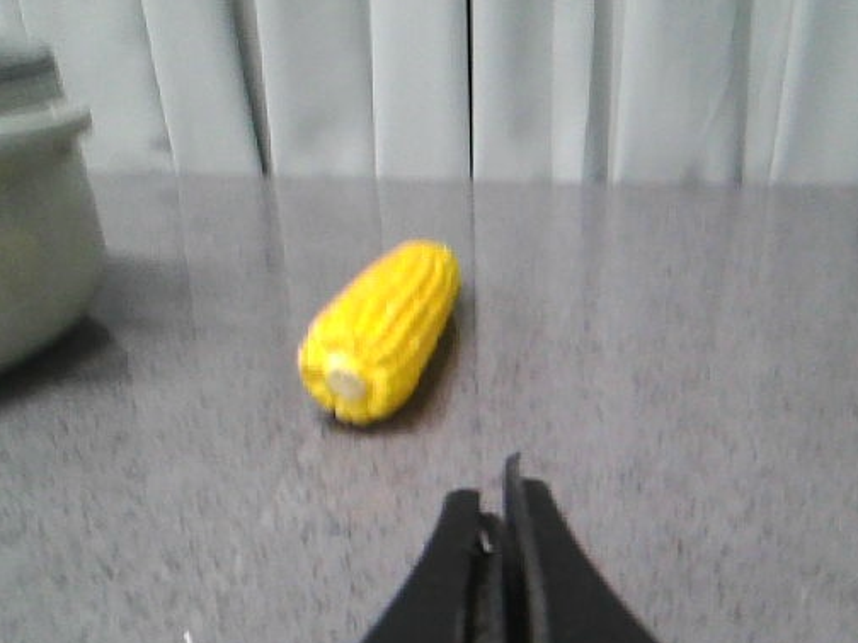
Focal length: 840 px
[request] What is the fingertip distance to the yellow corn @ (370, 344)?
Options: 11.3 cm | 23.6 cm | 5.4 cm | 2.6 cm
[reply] 23.6 cm
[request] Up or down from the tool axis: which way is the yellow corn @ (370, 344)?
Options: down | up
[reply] down
